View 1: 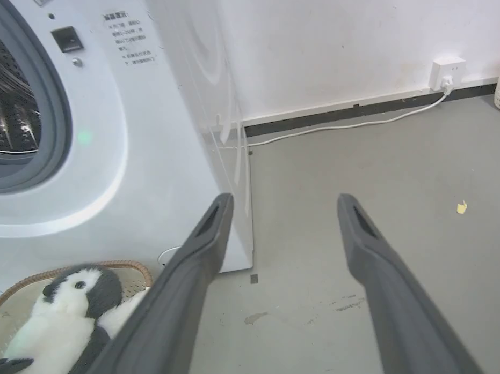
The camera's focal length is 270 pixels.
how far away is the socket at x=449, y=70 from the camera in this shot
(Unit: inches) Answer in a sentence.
The socket at x=449, y=70 sits about 34.4 inches away.
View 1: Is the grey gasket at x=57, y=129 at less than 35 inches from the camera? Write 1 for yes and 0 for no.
1
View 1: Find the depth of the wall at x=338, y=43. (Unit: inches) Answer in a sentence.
It's about 32.5 inches away.
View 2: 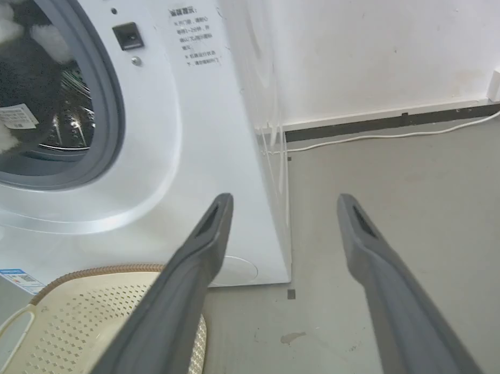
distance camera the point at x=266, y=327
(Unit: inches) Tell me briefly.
Roughly 20.3 inches from the viewpoint.
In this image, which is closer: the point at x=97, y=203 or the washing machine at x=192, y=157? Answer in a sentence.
The closer one is the washing machine at x=192, y=157.
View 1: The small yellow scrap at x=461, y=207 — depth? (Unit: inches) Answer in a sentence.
It's about 24.0 inches away.
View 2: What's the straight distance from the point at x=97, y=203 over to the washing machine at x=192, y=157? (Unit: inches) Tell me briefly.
Close to 8.0 inches.
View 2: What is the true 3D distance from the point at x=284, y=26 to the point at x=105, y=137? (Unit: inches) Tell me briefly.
Just about 23.4 inches.
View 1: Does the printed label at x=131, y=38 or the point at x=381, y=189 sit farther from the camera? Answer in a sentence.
The point at x=381, y=189 is deeper.
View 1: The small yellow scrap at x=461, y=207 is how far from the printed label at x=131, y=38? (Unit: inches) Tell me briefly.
About 29.8 inches apart.
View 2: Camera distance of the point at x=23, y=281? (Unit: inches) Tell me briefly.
About 23.5 inches from the camera.
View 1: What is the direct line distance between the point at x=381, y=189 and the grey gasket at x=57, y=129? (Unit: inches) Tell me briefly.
Estimated: 27.6 inches.
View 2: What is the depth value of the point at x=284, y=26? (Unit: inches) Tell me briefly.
About 29.2 inches.
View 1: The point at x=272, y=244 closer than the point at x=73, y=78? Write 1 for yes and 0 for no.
0
